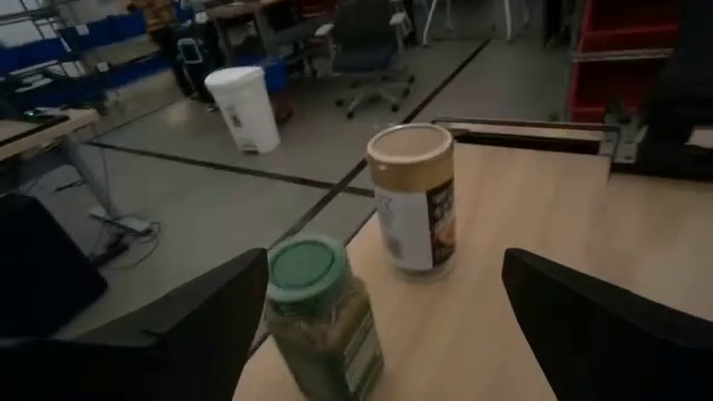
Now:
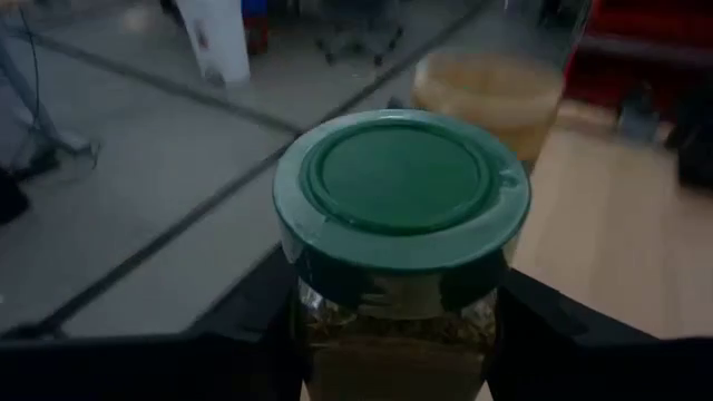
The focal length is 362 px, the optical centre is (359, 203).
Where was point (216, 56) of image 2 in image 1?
[249, 131]
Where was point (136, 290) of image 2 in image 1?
hidden
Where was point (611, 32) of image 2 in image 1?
[605, 45]
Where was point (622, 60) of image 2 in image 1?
[624, 67]
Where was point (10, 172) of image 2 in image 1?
[90, 259]
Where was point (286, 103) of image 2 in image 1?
[316, 161]
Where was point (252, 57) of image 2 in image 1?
[280, 127]
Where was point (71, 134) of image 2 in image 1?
[135, 219]
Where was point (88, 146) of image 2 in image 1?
[150, 228]
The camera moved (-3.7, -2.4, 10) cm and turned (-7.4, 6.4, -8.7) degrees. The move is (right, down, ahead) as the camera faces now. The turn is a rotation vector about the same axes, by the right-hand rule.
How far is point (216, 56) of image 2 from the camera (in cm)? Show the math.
In image 1: (249, 131)
Lens distortion: small
Without the rotation = (249, 131) rotated by (7.4, -6.4, 8.7) degrees = (215, 56)
Disparity in x = 215 - 216 = -1 px, too small to triangulate
Estimated depth ≈ 248.9 cm
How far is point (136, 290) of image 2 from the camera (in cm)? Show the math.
In image 1: hidden, so can't triangulate
Estimated depth ≈ 129.1 cm
